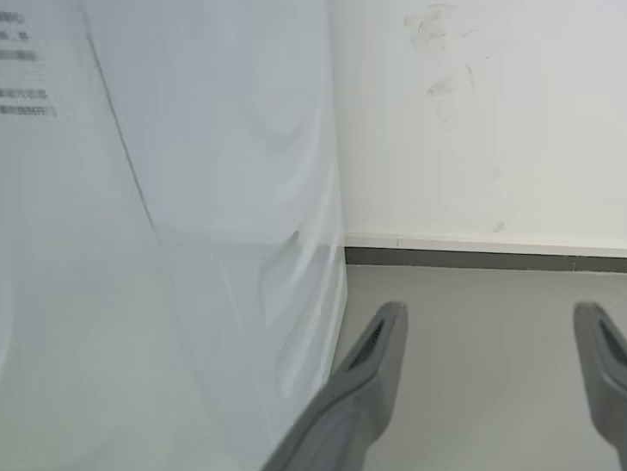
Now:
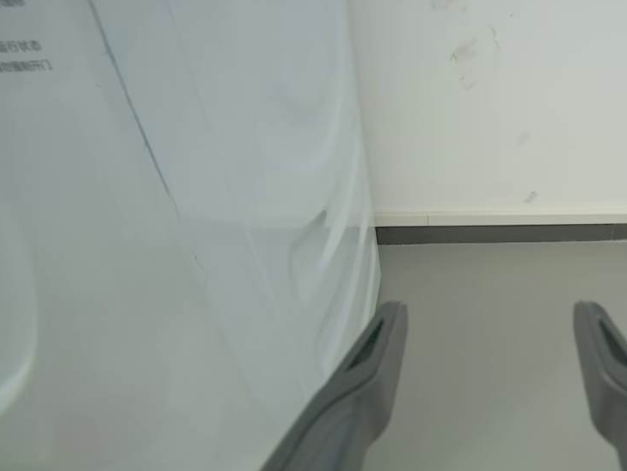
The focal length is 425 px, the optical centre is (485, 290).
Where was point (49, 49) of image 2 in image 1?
[55, 98]
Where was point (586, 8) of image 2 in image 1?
[556, 56]
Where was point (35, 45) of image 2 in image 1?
[42, 94]
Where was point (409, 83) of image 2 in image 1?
[387, 112]
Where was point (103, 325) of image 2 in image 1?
[75, 343]
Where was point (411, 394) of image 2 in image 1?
hidden
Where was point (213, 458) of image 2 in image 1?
out of view
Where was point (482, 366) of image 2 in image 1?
[443, 389]
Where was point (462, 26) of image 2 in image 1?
[440, 63]
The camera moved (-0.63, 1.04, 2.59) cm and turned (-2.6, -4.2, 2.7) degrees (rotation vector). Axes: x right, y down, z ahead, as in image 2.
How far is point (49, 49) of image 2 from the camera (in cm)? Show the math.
Match in image 1: (55, 98)
Lens distortion: too large to triangulate
Estimated depth ≈ 14.3 cm
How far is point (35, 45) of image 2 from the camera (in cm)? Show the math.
Match in image 1: (42, 94)
Lens distortion: too large to triangulate
Estimated depth ≈ 14.1 cm
